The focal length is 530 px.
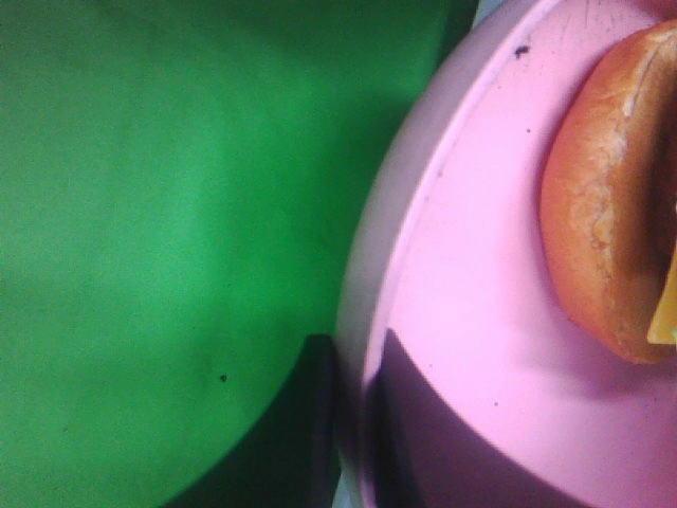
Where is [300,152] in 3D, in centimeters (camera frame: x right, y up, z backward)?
(-1.6, 3.4, -22.3)

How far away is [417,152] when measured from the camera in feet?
0.32

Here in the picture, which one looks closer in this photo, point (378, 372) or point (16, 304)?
point (378, 372)

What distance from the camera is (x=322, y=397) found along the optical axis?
0.290 ft

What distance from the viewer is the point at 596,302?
0.14 m

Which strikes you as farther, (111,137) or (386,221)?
(111,137)

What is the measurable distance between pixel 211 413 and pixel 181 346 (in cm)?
3.4

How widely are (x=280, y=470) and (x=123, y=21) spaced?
15.5 centimetres

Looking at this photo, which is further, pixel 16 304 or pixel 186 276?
pixel 186 276

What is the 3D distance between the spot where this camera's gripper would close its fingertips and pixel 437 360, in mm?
27

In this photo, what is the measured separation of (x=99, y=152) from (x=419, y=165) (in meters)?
0.12

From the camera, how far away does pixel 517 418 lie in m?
0.15

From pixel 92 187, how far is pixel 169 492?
4.82 inches

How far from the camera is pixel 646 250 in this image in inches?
5.51

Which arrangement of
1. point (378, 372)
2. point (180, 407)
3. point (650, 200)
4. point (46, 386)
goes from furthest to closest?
point (180, 407), point (46, 386), point (650, 200), point (378, 372)

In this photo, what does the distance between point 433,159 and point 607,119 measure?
71mm

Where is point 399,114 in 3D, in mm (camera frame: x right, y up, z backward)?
(29, 58, -256)

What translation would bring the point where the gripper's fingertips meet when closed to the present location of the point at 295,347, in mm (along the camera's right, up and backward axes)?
(-20, -20, -119)

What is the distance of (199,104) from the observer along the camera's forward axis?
0.627ft

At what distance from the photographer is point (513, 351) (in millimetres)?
150

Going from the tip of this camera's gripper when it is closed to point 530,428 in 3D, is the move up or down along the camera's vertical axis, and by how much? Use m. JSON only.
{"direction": "down", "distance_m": 0.025}

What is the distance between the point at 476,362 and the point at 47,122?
144mm

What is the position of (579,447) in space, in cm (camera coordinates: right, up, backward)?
(7.2, -6.4, -16.1)

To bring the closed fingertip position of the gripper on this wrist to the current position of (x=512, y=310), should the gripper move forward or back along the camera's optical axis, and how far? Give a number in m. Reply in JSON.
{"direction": "forward", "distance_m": 0.028}

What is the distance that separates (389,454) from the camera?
0.244ft

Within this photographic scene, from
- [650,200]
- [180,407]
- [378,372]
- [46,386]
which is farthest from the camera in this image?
[180,407]

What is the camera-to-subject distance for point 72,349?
17.7 centimetres
